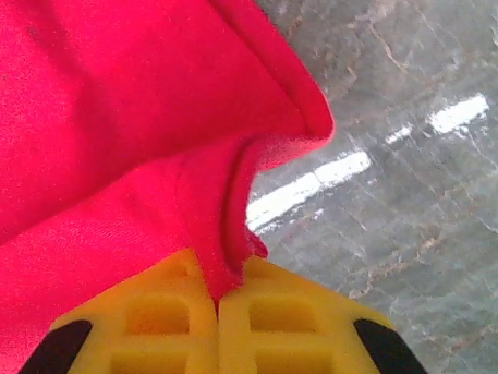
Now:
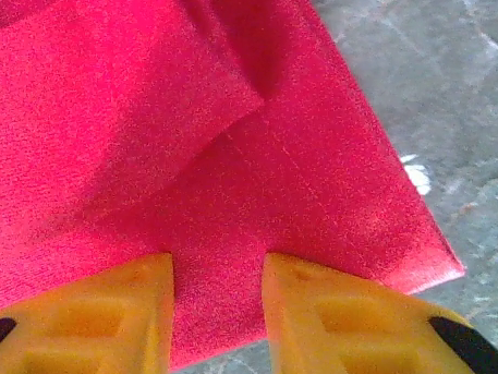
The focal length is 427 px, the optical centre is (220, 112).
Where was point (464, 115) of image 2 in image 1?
out of view
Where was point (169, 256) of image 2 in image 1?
moved
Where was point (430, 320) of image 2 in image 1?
on the gripper
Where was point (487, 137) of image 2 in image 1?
out of view
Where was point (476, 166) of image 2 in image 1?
out of view
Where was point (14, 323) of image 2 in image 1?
on the gripper
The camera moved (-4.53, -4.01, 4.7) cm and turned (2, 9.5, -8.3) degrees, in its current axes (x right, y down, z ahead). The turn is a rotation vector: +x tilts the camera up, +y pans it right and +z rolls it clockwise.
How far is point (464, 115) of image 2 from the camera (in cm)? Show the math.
Same point in image 1: out of view, so can't triangulate
Depth ≈ 7.9 cm
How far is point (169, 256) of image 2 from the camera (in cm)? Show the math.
Same point in image 1: it moved, so can't triangulate
Depth ≈ 8.7 cm
